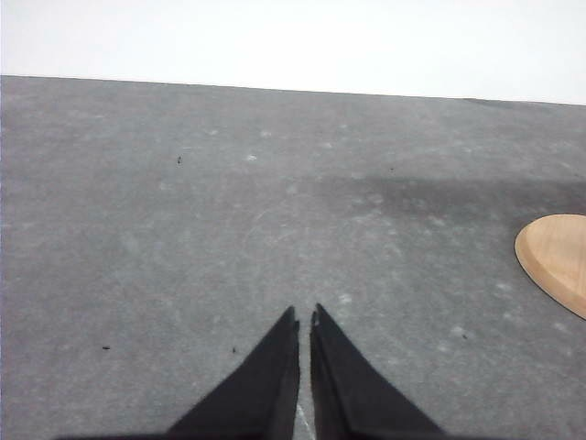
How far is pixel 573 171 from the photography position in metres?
0.510

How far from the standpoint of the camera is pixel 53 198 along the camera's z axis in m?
0.367

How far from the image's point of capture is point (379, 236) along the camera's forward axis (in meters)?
0.360

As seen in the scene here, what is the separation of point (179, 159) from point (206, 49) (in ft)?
0.943

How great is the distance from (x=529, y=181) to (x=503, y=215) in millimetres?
105

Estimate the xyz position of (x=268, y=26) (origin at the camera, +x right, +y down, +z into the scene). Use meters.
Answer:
(-0.056, -0.299, 0.648)

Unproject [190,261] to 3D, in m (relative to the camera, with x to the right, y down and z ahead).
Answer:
(-0.085, 0.032, 0.312)

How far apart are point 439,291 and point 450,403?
93 millimetres

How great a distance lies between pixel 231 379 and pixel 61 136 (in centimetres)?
48.7

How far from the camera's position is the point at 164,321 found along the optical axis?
261 mm

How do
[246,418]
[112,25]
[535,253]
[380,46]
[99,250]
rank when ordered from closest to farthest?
[246,418], [99,250], [535,253], [112,25], [380,46]

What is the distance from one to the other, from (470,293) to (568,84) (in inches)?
25.06

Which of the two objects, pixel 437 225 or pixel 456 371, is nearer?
pixel 456 371

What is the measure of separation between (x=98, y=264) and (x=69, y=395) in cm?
10.7

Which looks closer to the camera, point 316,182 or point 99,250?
point 99,250

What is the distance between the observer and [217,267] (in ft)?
1.010

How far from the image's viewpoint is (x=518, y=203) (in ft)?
1.413

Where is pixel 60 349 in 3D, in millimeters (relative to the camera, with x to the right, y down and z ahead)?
(-139, 74, 238)

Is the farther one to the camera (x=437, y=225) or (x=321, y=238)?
(x=437, y=225)

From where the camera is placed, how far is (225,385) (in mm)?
83

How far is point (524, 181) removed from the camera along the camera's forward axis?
476 mm

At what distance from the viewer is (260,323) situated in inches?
10.48

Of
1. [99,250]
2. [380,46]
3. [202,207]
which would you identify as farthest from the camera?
[380,46]
